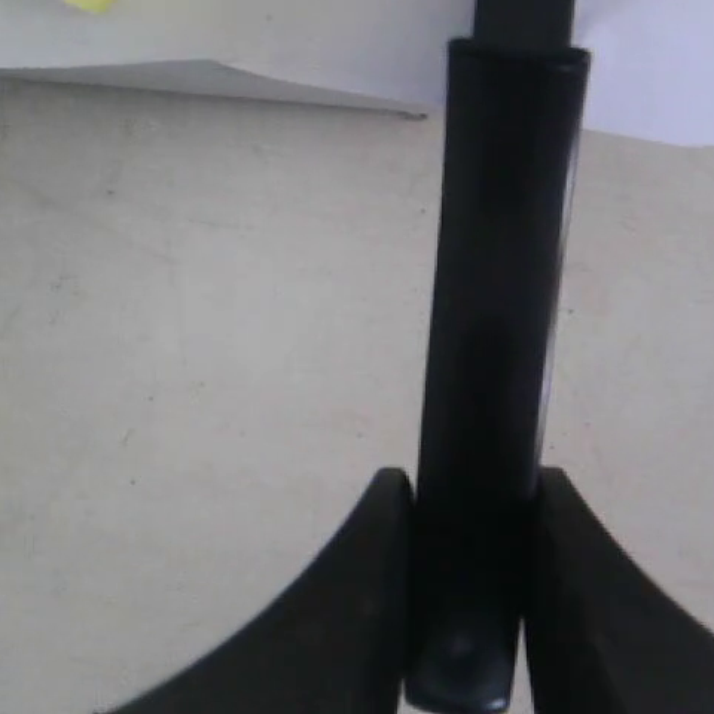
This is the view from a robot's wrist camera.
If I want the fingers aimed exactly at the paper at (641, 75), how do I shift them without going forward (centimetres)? 3.2 right, then 6.9 up
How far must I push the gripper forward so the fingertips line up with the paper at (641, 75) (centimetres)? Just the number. 3.7
